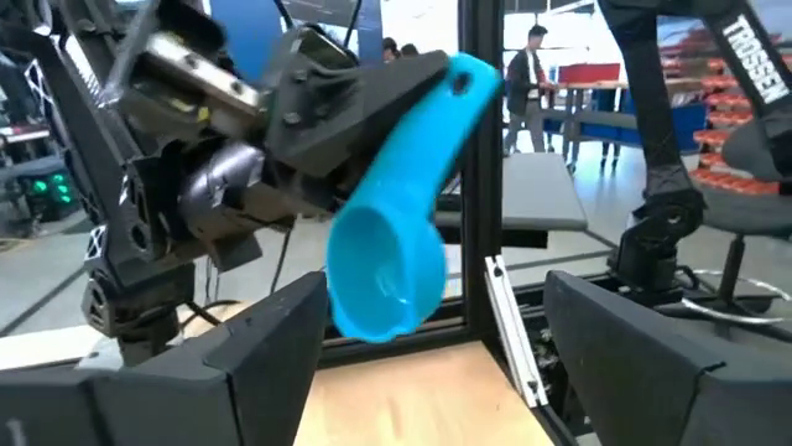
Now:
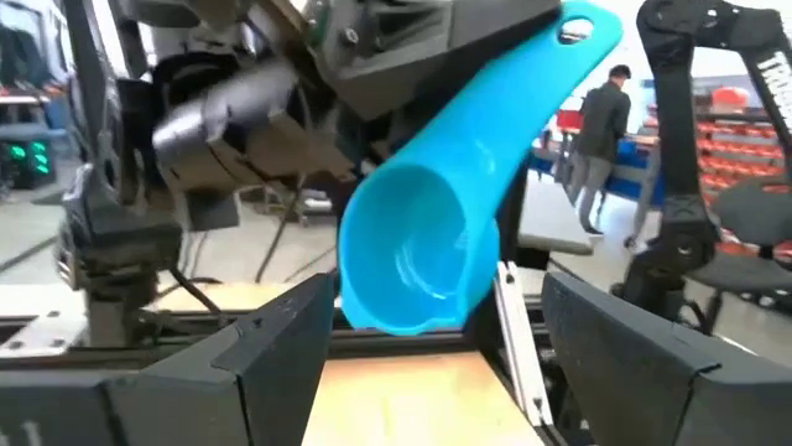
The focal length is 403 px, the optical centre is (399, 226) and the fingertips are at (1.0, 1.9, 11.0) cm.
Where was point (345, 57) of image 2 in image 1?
[290, 137]
